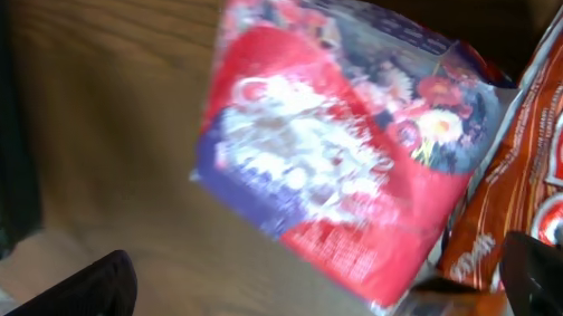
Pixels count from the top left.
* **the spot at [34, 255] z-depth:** 0.533 metres.
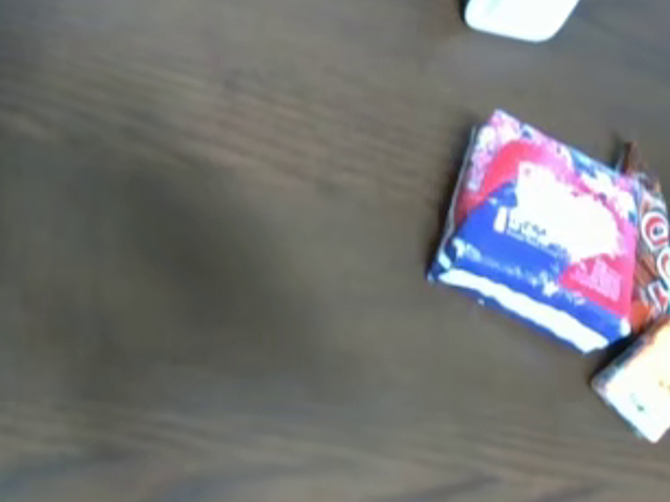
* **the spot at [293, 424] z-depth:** 0.411 metres.
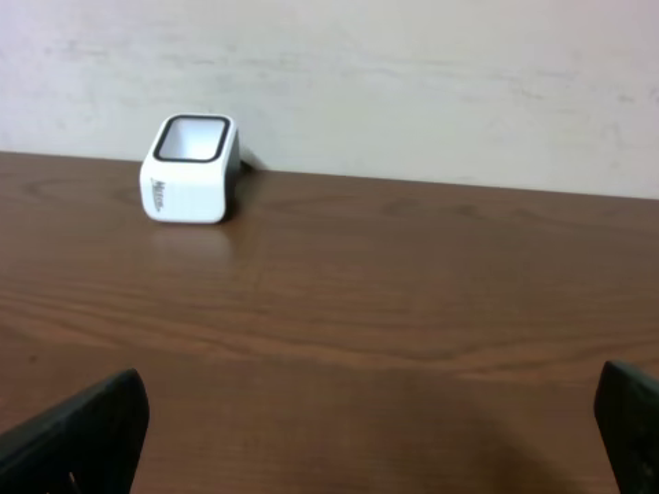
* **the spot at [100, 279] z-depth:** 0.407 metres.
